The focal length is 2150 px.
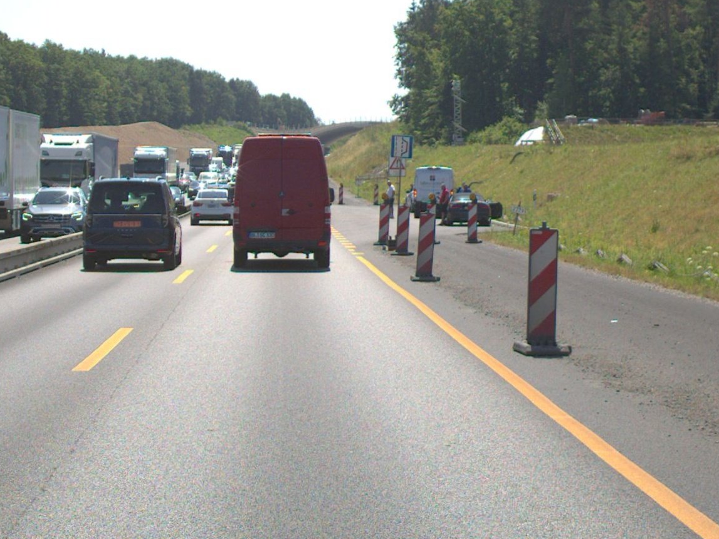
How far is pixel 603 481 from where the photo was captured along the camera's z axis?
1169 cm

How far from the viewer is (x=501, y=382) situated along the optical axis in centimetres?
1799

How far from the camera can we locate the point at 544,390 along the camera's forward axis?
56.0ft

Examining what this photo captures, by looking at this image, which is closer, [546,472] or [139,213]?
[546,472]

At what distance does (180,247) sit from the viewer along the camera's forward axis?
40690mm

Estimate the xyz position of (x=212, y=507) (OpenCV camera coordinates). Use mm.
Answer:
(-725, 1166, 10614)

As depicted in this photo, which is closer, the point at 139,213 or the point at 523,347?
the point at 523,347

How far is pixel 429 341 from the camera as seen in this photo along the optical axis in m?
22.6

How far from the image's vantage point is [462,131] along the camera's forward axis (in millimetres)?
55694

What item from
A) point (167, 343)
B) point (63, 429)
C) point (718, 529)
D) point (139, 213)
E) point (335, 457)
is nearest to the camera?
point (718, 529)

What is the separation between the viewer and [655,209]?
65.7 meters

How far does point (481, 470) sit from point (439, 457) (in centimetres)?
67

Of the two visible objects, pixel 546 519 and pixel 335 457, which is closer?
pixel 546 519

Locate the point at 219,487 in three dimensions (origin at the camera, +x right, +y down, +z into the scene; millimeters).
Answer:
(-737, 1136, 11288)

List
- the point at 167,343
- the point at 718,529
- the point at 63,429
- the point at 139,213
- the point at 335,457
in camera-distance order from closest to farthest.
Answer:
1. the point at 718,529
2. the point at 335,457
3. the point at 63,429
4. the point at 167,343
5. the point at 139,213

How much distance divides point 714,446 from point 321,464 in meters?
2.68

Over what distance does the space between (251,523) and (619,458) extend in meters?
3.38

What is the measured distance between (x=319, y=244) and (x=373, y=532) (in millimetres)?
31977

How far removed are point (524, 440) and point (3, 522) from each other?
14.8 feet

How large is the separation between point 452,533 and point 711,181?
5469cm

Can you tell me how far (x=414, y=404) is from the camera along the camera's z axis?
15804mm

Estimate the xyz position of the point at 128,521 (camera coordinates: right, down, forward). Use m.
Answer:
(-1.09, 1.18, 10.10)

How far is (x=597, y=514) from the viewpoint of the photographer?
10.5 metres
